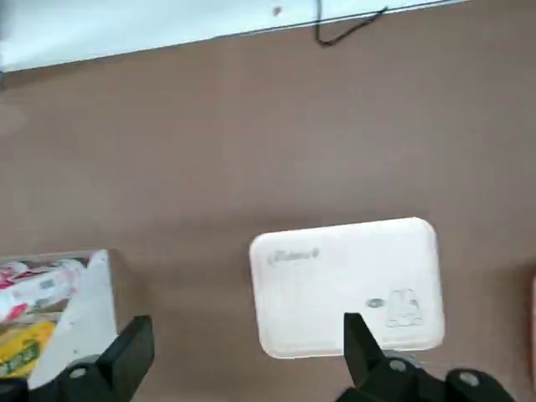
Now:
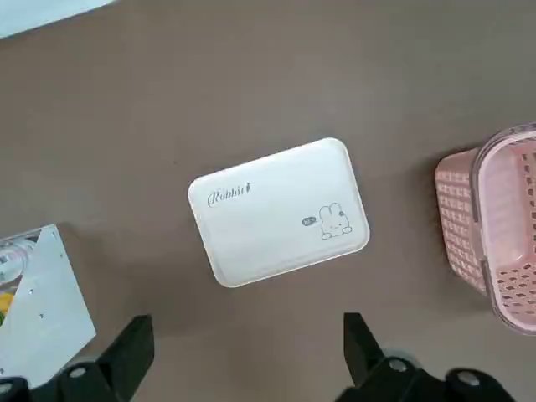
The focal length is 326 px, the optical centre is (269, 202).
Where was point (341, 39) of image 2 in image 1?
[448, 115]
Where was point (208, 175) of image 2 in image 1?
[276, 233]
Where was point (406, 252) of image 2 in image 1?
[483, 362]
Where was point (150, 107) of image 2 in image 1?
[229, 150]
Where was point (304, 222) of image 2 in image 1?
[370, 303]
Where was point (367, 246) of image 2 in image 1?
[438, 347]
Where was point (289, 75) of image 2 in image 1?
[384, 143]
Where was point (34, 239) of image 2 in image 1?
[84, 263]
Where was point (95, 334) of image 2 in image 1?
hidden
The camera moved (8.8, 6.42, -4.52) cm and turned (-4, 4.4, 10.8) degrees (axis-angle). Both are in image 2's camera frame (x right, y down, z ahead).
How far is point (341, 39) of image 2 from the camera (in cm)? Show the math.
Match in image 1: (448, 115)
Lens distortion: small
With the camera's turn undone = (448, 115) rotated by (4, -4.4, -10.8) degrees = (400, 64)
Shift in x = 400 - 341 = 59 px
Pixels from centre = 400 - 269 = 131 px
Depth = (focal length * move right - pixels from centre * move ahead) / shift = (326 * 8.8 - 131 * (-4.52)) / 59 = (2868.8 - (-592.12)) / 59 = 3460.92 / 59 = 58.7 cm
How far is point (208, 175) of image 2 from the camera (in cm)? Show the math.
Match in image 1: (276, 233)
Lens distortion: small
With the camera's turn undone = (276, 233) rotated by (4, -4.4, -10.8) degrees = (255, 211)
Shift in x = 255 - 208 = 47 px
Pixels from centre = 255 - 269 = -14 px
Depth = (focal length * move right - pixels from centre * move ahead) / shift = (326 * 8.8 - (-14) * (-4.52)) / 47 = (2868.8 - 63.28) / 47 = 2805.52 / 47 = 59.7 cm
